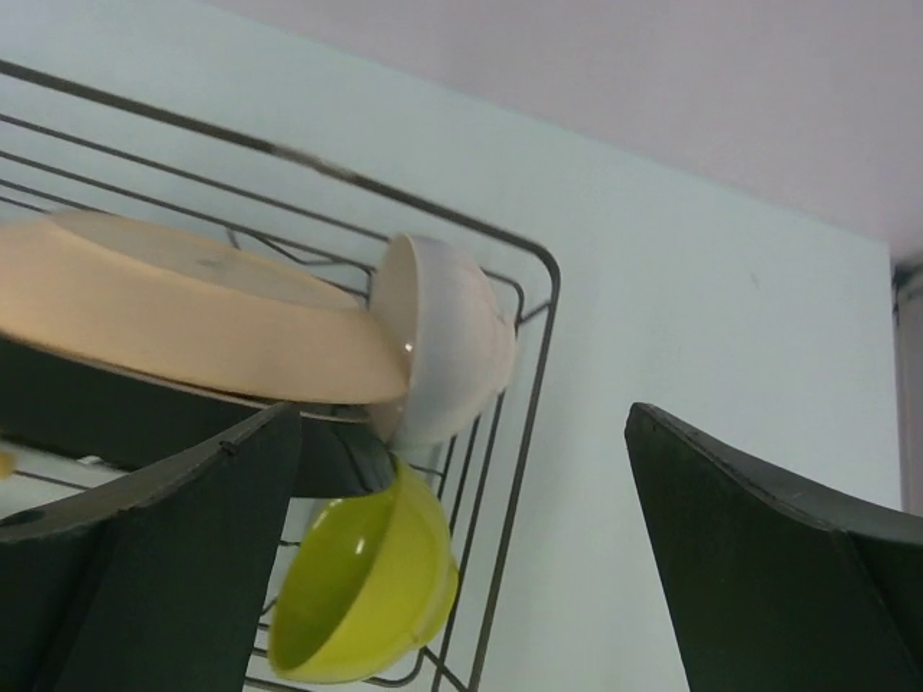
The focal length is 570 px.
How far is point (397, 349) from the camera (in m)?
0.28
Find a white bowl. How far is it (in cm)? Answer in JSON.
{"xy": [434, 302], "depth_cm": 27.0}
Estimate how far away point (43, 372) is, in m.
0.16
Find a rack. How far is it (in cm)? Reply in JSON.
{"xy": [72, 172], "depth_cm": 39.2}
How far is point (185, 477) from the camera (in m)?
0.09
